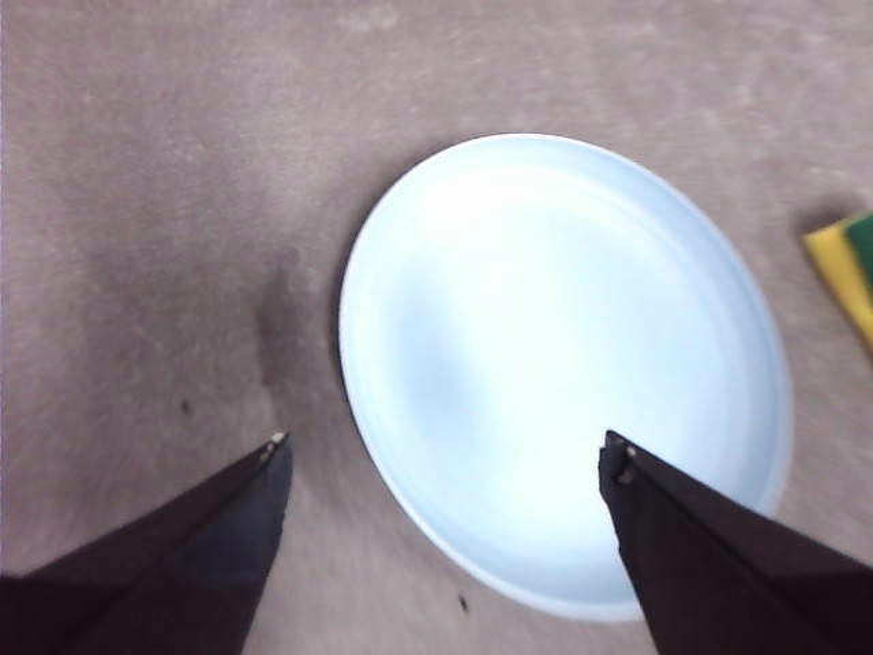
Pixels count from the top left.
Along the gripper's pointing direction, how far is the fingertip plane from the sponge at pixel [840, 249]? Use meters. 0.223 meters
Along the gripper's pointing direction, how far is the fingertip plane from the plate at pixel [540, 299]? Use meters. 0.160 meters
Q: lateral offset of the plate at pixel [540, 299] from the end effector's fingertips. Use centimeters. Right 4.4 centimeters
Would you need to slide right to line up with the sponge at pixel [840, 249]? Yep
